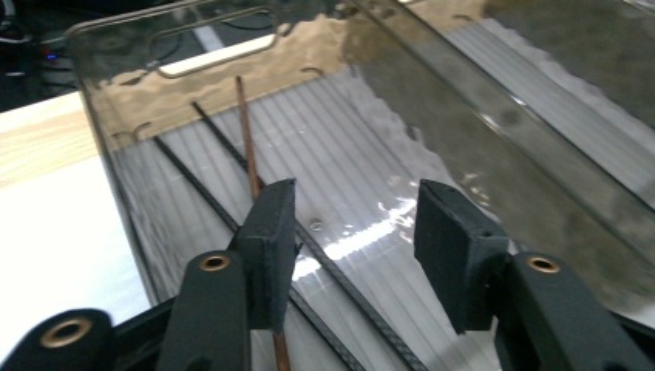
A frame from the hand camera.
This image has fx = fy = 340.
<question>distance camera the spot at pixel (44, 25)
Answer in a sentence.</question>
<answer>I'd estimate 48.1 inches.</answer>
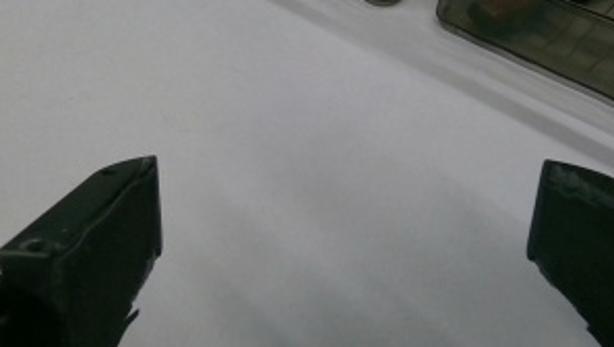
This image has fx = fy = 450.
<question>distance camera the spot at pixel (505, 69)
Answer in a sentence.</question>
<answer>I'd estimate 7.4 inches.</answer>
